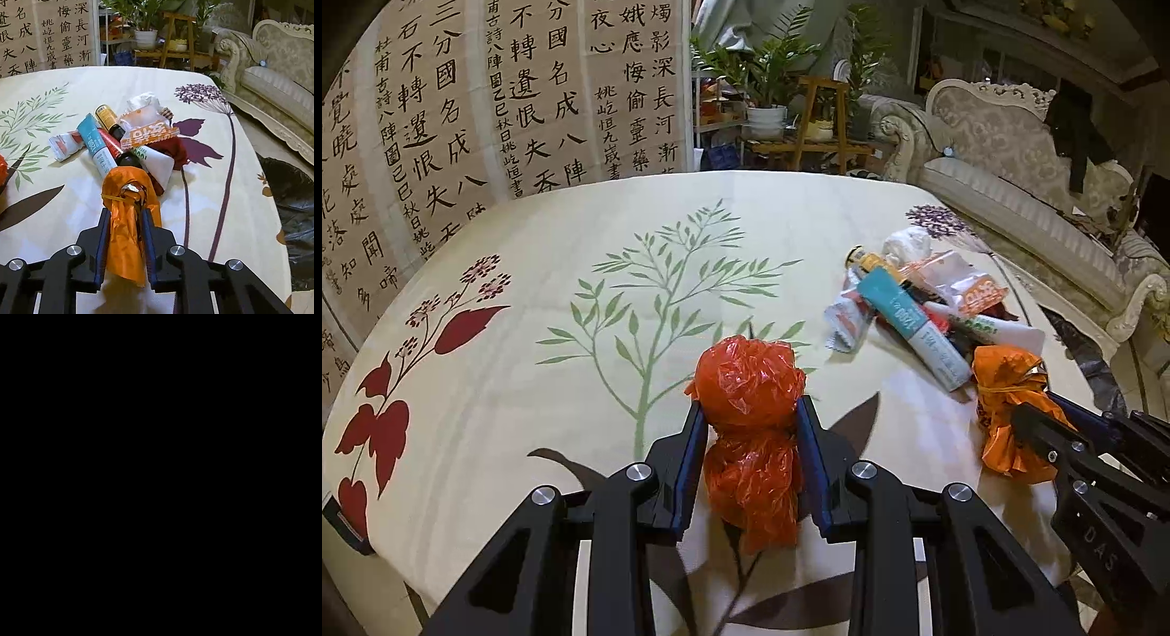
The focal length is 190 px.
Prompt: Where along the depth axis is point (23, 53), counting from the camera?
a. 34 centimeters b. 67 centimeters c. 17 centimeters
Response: b

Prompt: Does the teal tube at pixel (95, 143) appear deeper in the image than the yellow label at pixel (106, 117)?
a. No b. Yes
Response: a

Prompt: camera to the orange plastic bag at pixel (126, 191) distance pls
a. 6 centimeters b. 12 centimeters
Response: b

